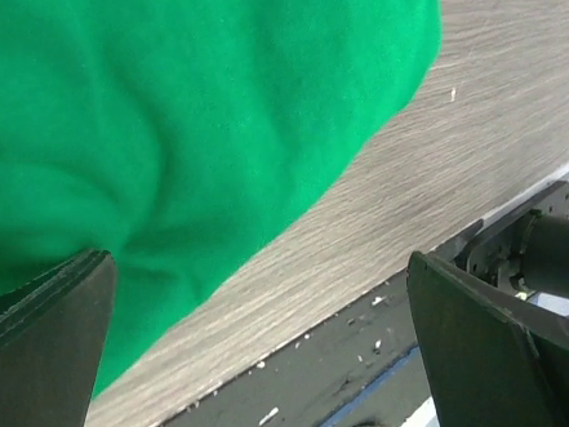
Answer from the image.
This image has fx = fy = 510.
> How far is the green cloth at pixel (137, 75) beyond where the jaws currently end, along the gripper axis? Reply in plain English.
Close to 3.5 centimetres.
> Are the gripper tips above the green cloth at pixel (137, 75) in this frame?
No.
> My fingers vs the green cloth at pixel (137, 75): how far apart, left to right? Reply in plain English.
About 3.3 centimetres left, I think.
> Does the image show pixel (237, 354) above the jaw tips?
No.
